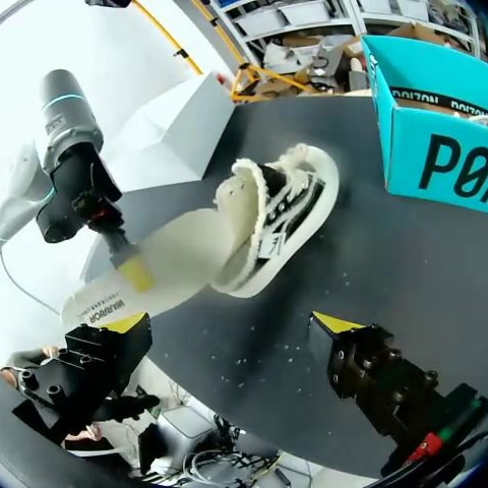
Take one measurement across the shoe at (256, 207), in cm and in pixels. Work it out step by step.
True size ≈ 13.4 cm
Edges: (226, 180), (299, 246)
Size in pixels = √((299 - 226)² + (246 - 180)²) = 98 px
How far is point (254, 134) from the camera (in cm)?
45.4
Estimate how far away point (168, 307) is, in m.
0.219
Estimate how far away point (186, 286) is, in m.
0.224
